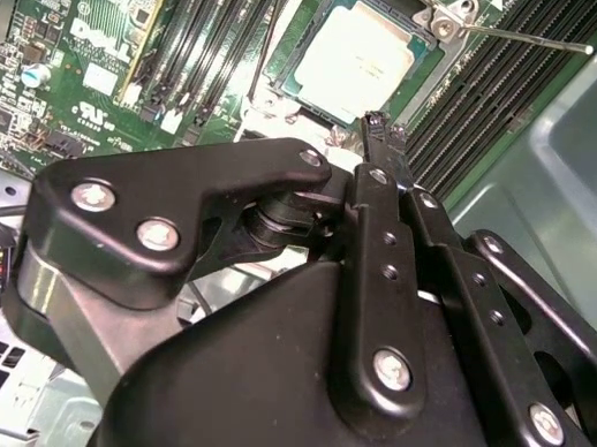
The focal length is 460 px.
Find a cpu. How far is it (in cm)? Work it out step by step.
Location: (360, 61)
Opposite edges: (324, 110), (385, 18)
Apparent size = sqrt((385 - 324)**2 + (110 - 18)**2) = 110 px
Actual size ~ 4.9 cm
Distance = focal length * actual size / apparent size = 460 * 4.9 / 110 = 20.5 cm
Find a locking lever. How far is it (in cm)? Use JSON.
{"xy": [526, 39], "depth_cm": 15.5}
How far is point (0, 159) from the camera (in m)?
0.229
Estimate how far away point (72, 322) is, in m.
0.067
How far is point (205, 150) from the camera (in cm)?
9.9
